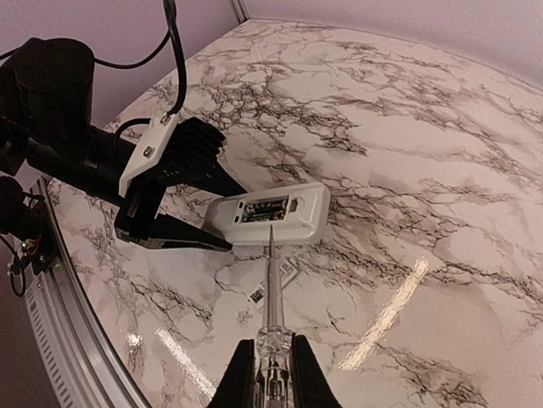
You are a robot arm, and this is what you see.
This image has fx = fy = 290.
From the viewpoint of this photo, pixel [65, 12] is 45 cm away.
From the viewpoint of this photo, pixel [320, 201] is 21 cm away.
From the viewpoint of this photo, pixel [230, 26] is 80 cm away.
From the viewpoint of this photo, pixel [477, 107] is 34 cm away.
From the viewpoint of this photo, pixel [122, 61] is 62 cm away.
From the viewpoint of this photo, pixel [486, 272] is 23 cm away.
